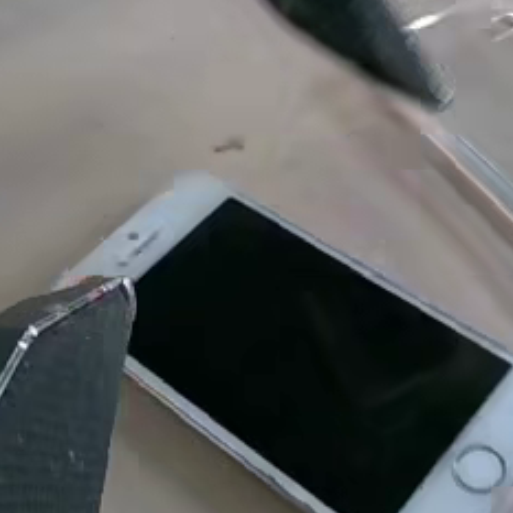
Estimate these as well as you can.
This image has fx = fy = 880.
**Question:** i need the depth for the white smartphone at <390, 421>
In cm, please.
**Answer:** Approximately 19.4cm

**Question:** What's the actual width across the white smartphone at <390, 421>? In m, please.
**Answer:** Approximately 0.057m

